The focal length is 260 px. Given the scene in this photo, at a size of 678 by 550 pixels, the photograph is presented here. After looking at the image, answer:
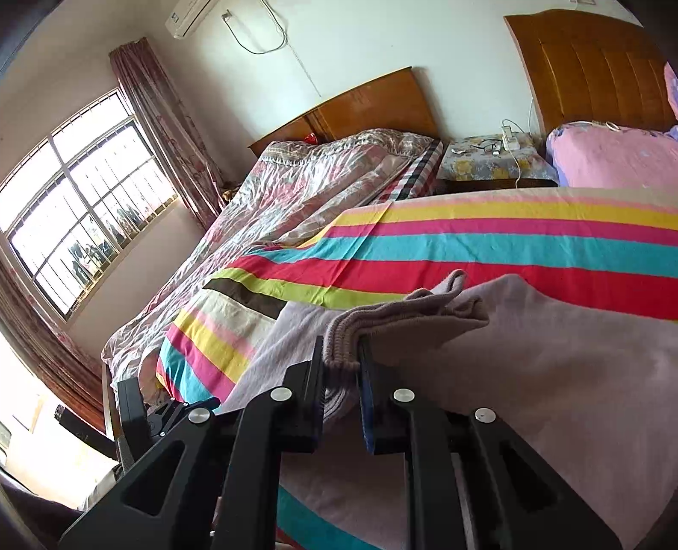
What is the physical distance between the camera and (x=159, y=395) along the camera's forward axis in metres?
0.67

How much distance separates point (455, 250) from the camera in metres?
0.36

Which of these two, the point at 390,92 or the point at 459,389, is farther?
the point at 390,92

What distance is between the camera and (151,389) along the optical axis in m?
0.67

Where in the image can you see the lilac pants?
(428, 314)

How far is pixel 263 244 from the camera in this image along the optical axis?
949 millimetres

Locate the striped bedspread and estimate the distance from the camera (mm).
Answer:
(488, 254), 319 mm

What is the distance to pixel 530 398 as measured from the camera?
0.16 metres

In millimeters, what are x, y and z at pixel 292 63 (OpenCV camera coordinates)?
(-317, -1429, 1332)

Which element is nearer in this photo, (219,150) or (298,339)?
(298,339)

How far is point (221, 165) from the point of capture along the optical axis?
2.37 metres

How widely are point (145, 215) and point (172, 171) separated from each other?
20.42 inches

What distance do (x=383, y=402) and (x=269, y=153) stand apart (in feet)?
6.36

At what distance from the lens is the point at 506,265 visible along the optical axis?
0.29 m

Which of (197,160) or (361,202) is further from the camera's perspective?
(197,160)

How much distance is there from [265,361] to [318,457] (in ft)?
0.44

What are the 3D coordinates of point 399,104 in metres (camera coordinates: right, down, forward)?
(0.347, -0.982, 1.257)

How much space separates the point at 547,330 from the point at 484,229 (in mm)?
206

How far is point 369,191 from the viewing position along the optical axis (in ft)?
3.60
